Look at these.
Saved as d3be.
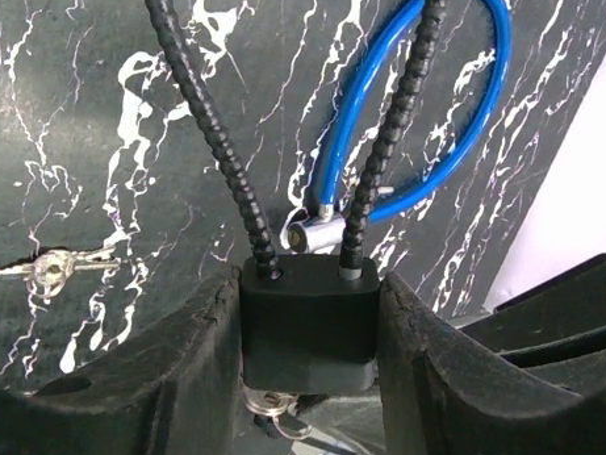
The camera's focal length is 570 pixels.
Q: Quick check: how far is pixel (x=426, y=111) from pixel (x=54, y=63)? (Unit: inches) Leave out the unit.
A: 11.6
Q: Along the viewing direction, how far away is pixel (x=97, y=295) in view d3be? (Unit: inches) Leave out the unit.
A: 13.6
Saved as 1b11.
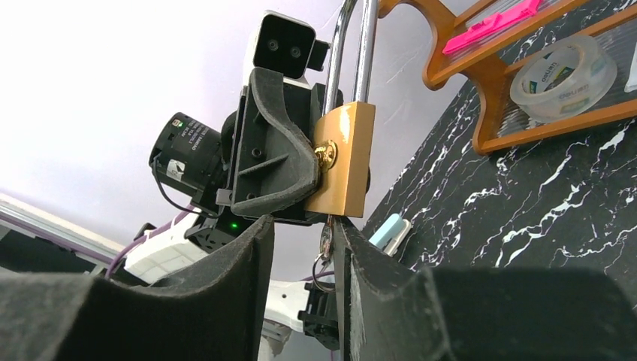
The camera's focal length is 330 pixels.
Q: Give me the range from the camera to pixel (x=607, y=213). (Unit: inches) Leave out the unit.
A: 13.7
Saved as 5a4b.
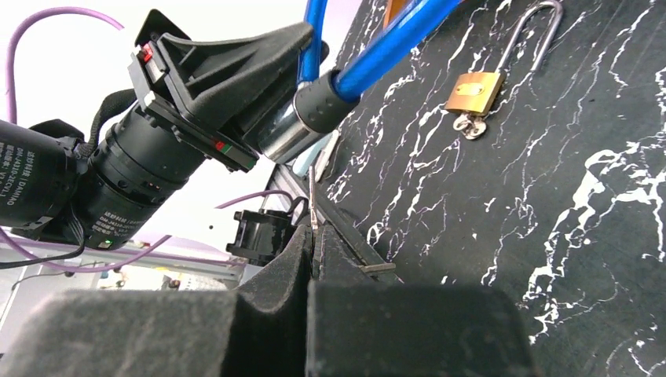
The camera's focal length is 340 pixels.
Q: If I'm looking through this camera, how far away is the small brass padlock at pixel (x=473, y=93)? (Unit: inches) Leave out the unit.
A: 14.8
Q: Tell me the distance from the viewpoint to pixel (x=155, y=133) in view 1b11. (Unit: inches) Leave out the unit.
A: 27.0
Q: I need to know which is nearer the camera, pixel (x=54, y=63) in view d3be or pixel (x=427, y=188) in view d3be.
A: pixel (x=54, y=63) in view d3be
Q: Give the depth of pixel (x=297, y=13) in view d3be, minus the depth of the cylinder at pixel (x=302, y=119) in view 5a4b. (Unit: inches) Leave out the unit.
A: 7.2
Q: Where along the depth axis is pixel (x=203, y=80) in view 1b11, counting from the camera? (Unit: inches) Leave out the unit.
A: 26.6
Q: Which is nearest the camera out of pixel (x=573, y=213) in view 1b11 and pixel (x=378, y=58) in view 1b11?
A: pixel (x=573, y=213) in view 1b11
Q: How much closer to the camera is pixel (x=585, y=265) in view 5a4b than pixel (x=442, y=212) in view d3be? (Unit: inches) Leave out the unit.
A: 11.7
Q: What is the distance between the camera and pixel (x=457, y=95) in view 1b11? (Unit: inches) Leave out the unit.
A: 28.7
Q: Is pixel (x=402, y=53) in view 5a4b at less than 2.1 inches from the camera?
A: No
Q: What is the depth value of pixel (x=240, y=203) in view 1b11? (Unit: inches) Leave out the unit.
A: 7.4
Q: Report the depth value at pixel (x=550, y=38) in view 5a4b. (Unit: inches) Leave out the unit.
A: 12.9
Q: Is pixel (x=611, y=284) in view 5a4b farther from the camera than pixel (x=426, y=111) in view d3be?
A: No
